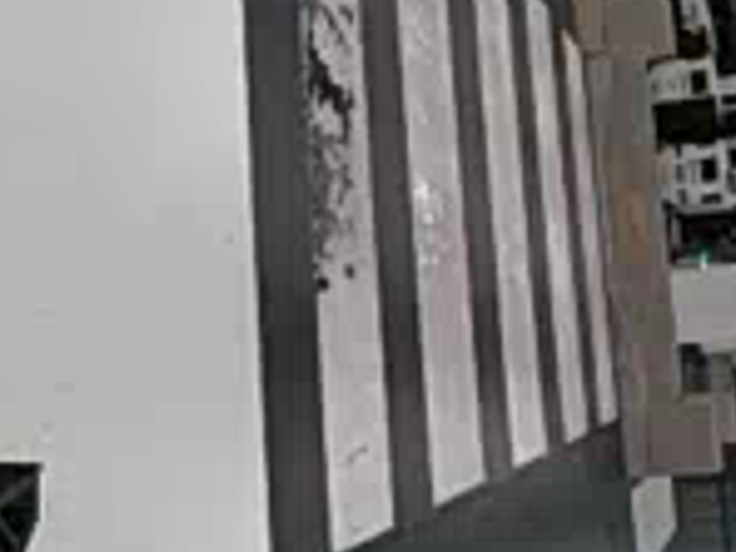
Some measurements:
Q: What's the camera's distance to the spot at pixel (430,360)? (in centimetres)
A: 337.1 centimetres from the camera.
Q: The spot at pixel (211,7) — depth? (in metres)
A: About 0.698 metres from the camera.
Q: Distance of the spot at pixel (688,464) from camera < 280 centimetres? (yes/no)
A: No
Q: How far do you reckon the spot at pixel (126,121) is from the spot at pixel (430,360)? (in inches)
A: 110.7 inches or so.
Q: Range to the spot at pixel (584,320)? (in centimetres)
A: Maybe 574.9 centimetres.
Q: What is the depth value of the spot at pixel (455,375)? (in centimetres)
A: I'd estimate 356.9 centimetres.
